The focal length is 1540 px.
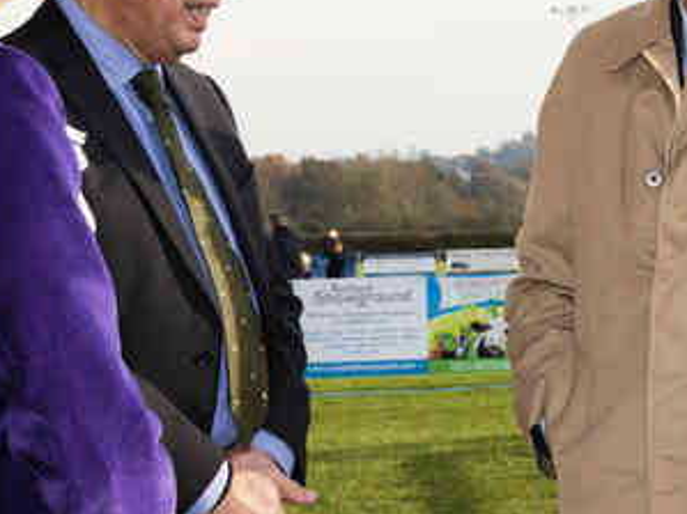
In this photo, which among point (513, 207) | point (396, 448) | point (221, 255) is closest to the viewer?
point (221, 255)

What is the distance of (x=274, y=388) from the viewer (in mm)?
3154

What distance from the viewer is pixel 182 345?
2.86 metres

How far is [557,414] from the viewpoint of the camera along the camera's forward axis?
327 centimetres

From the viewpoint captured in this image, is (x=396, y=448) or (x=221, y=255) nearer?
(x=221, y=255)

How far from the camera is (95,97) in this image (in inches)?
115

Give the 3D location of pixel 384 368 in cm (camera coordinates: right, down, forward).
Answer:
(48, 128, 1789)

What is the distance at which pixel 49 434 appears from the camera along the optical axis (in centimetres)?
176

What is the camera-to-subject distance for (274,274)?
3.28m

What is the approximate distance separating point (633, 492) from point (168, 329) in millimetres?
1011

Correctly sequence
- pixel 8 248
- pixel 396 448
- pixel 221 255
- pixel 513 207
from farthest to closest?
pixel 513 207, pixel 396 448, pixel 221 255, pixel 8 248

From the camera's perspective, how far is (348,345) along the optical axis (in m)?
17.8

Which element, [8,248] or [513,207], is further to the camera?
[513,207]

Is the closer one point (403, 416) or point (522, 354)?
point (522, 354)

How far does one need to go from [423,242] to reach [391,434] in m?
42.2

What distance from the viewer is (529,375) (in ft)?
10.9

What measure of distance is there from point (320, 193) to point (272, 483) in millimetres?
67290

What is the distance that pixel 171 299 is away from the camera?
2848mm

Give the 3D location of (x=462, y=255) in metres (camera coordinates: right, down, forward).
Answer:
(1.89, -0.02, 24.41)

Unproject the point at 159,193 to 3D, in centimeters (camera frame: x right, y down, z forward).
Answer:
(-34, -12, 289)

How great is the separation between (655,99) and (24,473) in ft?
6.08

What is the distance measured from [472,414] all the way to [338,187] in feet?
182

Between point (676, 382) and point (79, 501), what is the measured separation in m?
1.58
